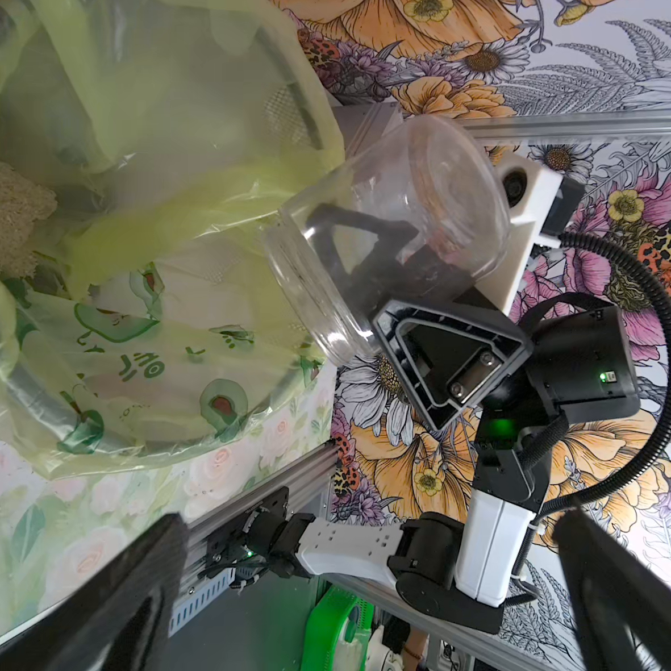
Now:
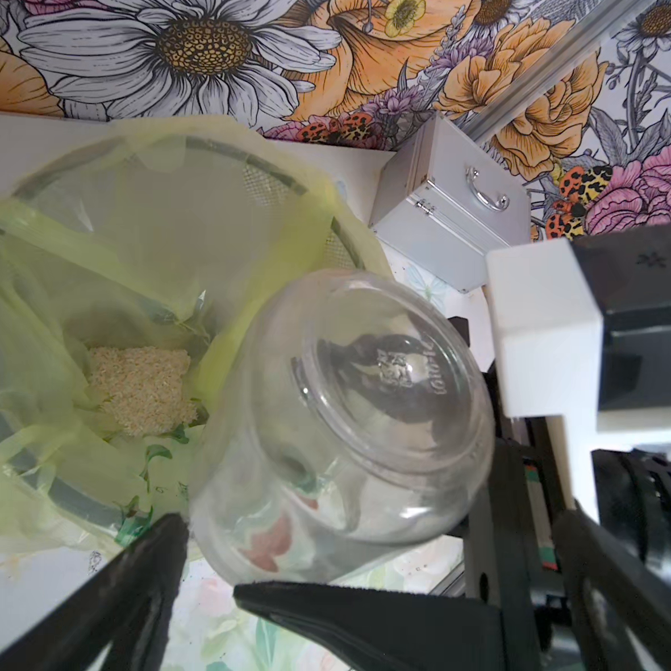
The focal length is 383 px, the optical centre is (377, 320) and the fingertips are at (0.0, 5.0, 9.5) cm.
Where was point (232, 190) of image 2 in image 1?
[253, 96]
